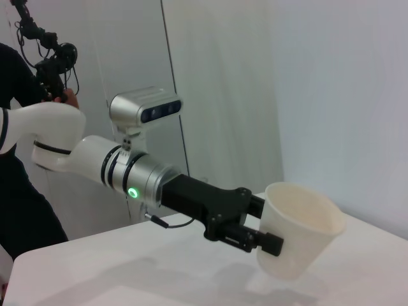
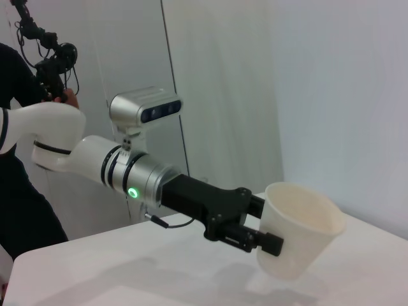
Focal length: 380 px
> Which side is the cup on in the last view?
right
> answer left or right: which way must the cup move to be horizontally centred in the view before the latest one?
left
